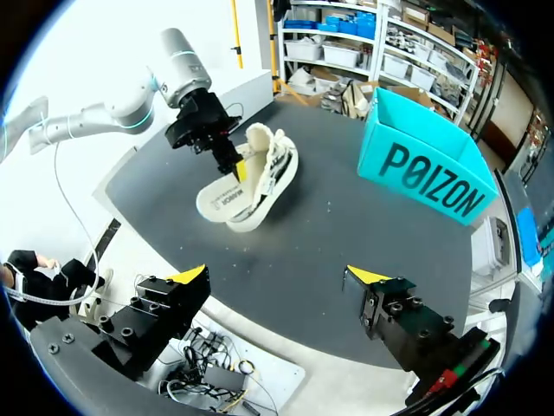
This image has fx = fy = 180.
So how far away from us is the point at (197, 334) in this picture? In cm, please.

69.9 centimetres

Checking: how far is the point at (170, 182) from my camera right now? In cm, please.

43.6 centimetres

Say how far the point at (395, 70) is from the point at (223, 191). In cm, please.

217.0 centimetres

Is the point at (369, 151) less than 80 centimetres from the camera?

yep

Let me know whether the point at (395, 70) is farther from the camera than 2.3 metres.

nope

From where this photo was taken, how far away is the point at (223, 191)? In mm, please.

304 millimetres

